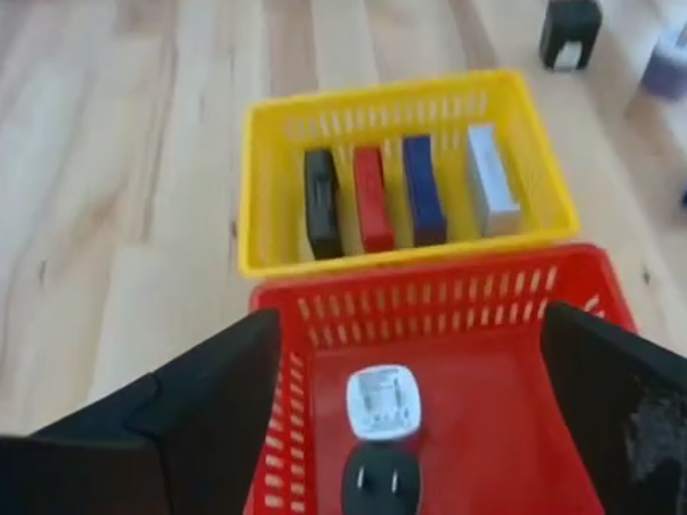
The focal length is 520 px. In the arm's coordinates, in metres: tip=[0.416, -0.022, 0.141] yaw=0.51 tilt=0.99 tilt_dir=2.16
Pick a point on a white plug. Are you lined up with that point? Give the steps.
White plug: at (380, 404)
Going straight down, the gripper lands at: (433, 472)
Error right in the picture ≈ -0.019 m
Error up in the picture ≈ 0.019 m
Picture right, in the arm's axes = (cos(yaw), sin(yaw)) = (cos(0.51), sin(0.51)) = (0.873, 0.488)
Picture up, in the arm's axes = (-sin(yaw), cos(yaw)) = (-0.488, 0.873)
Move = error right · picture right + error up · picture up = -0.019 · (0.873, 0.488) + 0.019 · (-0.488, 0.873) = (-0.026, 0.007) m
Target = tip + move = (0.416, -0.022) + (-0.026, 0.007) = (0.390, -0.015) m
Length of the move = √((-0.026)² + 0.007²) = 0.027 m
Lined up (within 0.02 m)? 0.027 ≥ 0.02, so no
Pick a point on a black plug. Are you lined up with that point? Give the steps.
Black plug: at (380, 482)
Going straight down, the gripper lands at: (433, 472)
Error right in the picture ≈ -0.020 m
Error up in the picture ≈ -0.011 m
Picture right, in the arm's axes = (cos(yaw), sin(yaw)) = (cos(0.51), sin(0.51)) = (0.873, 0.488)
Picture up, in the arm's axes = (-sin(yaw), cos(yaw)) = (-0.488, 0.873)
Move = error right · picture right + error up · picture up = -0.020 · (0.873, 0.488) + (-0.011) · (-0.488, 0.873) = (-0.012, -0.019) m
Target = tip + move = (0.416, -0.022) + (-0.012, -0.019) = (0.404, -0.041) m
Length of the move = √((-0.012)² + (-0.019)²) = 0.022 m
Lined up (within 0.02 m)? 0.022 ≥ 0.02, so no
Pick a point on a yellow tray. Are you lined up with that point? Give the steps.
Yellow tray: at (275, 131)
Going straight down, the gripper lands at: (433, 472)
Error right in the picture ≈ -0.076 m
Error up in the picture ≈ 0.173 m
Picture right, in the arm's axes = (cos(yaw), sin(yaw)) = (cos(0.51), sin(0.51)) = (0.873, 0.488)
Picture up, in the arm's axes = (-sin(yaw), cos(yaw)) = (-0.488, 0.873)
Move = error right · picture right + error up · picture up = -0.076 · (0.873, 0.488) + 0.173 · (-0.488, 0.873) = (-0.151, 0.114) m
Target = tip + move = (0.416, -0.022) + (-0.151, 0.114) = (0.265, 0.092) m
Length of the move = √((-0.151)² + 0.114²) = 0.189 m
Lined up (within 0.02 m)? 0.189 ≥ 0.02, so no
